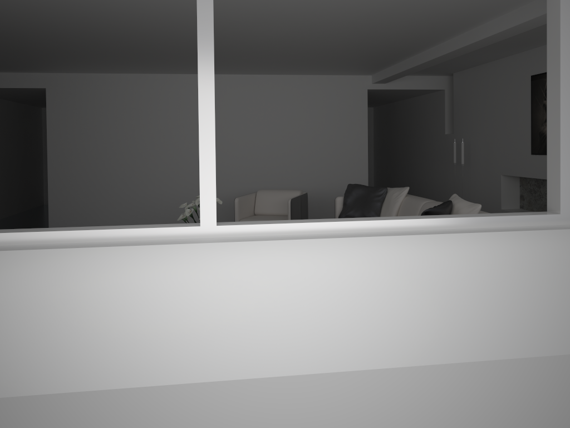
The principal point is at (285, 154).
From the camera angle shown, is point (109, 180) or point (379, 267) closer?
point (379, 267)

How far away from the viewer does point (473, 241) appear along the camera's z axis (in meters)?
2.96

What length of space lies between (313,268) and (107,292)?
1.15 metres

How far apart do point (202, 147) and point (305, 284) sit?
3.37 feet

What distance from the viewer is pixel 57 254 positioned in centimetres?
264

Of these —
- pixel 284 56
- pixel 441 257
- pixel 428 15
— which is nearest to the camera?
pixel 441 257

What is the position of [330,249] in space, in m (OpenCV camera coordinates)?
(0.26, 0.55, 2.84)

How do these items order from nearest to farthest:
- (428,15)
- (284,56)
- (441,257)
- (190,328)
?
(190,328) < (441,257) < (428,15) < (284,56)

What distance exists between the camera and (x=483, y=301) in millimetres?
2976

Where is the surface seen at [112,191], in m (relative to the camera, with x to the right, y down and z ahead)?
(-2.77, 0.58, 7.84)

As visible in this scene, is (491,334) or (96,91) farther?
(96,91)

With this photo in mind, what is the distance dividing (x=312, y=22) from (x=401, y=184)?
668 centimetres

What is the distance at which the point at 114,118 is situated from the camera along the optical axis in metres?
7.83

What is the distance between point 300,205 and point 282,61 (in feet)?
6.66

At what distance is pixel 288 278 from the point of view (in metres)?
2.81

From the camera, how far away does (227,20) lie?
15.1ft

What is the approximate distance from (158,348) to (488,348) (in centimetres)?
196

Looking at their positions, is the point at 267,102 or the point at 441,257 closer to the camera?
the point at 441,257

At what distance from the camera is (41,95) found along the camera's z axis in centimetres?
867

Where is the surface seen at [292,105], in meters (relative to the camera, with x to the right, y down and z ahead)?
(0.13, -0.84, 8.21)

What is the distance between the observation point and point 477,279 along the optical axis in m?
2.97

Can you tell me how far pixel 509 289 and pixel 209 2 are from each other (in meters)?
2.42

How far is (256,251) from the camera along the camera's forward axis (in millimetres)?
2782
